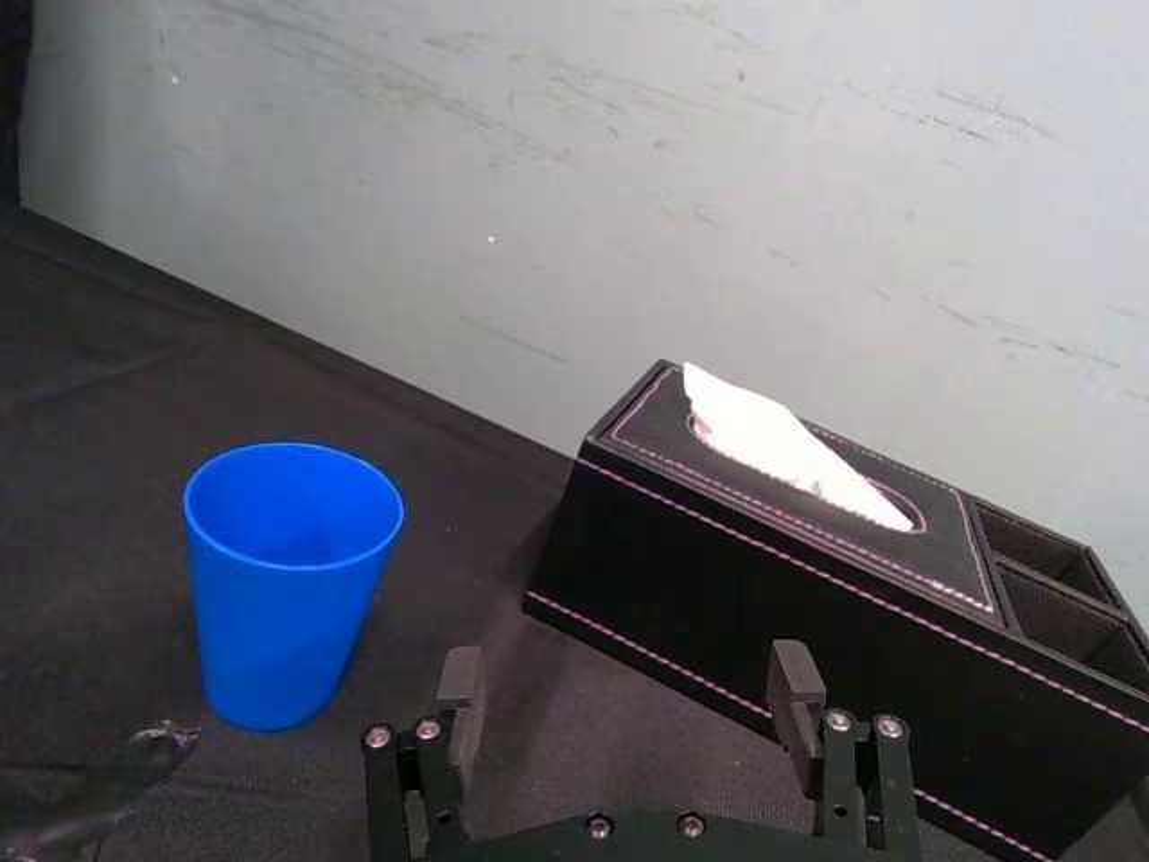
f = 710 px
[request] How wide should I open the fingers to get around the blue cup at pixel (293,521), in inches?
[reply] 2.1 in
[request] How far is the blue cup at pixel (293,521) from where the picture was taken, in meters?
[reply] 0.251 m
